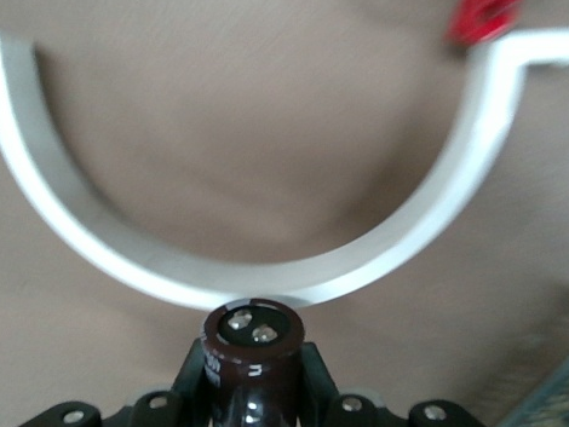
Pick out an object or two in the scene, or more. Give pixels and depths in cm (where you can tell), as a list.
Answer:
- capacitor (253, 365): 12.7 cm
- white half-ring bracket (234, 272)

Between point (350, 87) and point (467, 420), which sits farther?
point (350, 87)

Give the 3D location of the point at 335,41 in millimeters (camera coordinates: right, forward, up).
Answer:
(17, 157, 58)

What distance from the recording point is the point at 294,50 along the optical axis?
0.159m

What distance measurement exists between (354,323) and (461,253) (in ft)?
0.164

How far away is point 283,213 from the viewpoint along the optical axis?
0.176 m

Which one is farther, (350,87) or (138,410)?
(350,87)

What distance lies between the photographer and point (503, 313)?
0.183 meters

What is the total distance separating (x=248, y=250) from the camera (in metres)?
0.182

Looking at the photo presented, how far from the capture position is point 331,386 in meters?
0.130

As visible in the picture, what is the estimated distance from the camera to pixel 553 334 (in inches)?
7.26

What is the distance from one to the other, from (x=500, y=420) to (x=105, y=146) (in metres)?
0.193

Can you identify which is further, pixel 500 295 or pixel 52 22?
pixel 500 295

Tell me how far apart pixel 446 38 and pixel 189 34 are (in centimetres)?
8.7

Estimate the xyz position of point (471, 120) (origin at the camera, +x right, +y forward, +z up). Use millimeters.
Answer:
(58, 145, 29)

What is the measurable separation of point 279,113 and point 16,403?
0.567ft

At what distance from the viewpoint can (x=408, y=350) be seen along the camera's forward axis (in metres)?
0.190

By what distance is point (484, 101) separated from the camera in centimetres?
14.0
